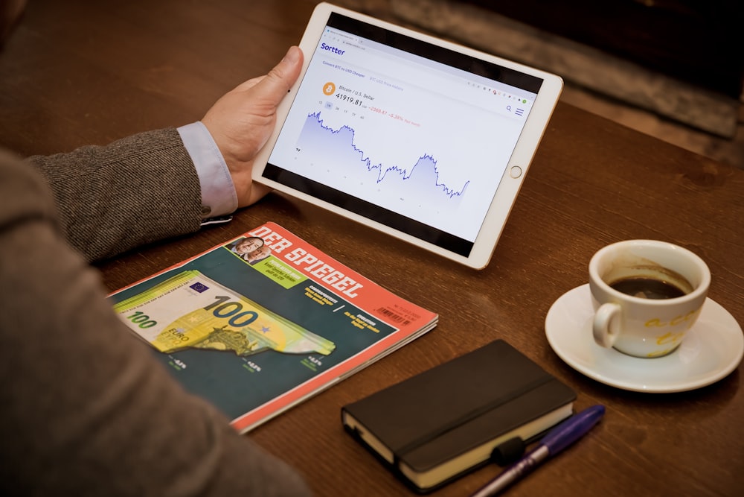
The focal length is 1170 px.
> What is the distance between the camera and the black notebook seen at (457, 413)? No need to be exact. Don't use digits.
Eighty-three centimetres.
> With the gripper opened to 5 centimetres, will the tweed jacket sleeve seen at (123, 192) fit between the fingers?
No.
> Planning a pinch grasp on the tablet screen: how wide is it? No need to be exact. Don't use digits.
Nineteen centimetres.
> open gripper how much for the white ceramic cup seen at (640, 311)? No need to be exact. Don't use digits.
Nine centimetres.
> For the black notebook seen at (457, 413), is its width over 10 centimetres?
No.
